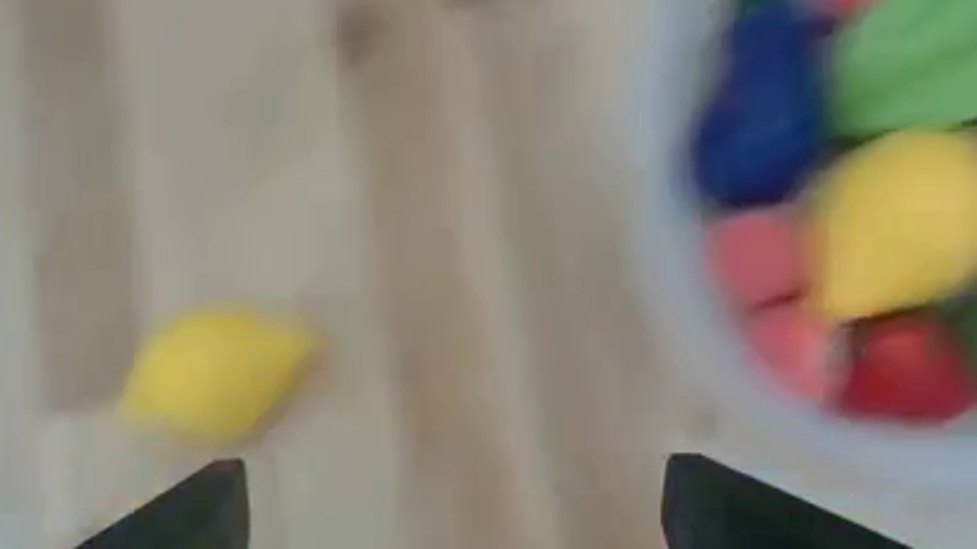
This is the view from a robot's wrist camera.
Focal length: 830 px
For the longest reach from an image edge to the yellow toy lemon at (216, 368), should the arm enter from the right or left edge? right
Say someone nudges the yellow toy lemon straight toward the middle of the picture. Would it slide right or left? right
